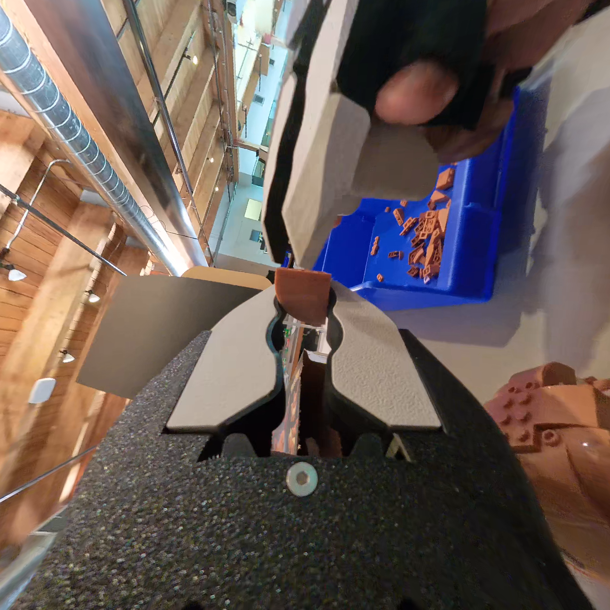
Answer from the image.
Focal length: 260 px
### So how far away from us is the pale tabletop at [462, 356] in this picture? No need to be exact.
Somewhere near 21 cm.

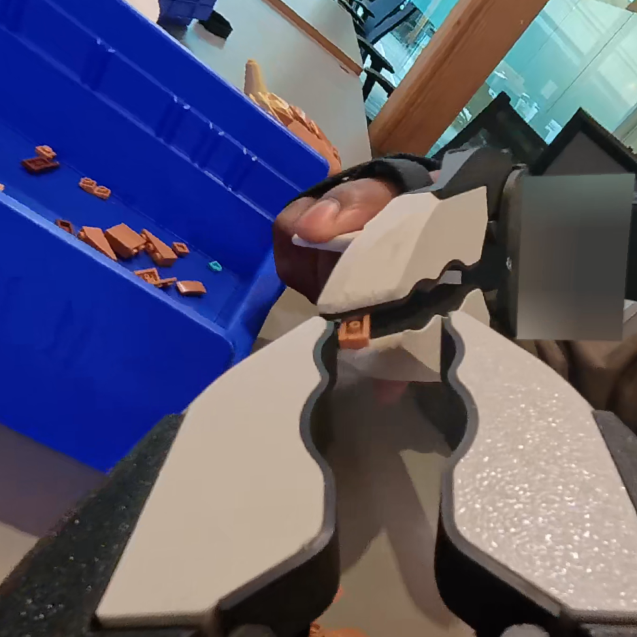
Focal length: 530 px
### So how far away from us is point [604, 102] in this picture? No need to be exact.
Somewhere near 316 cm.

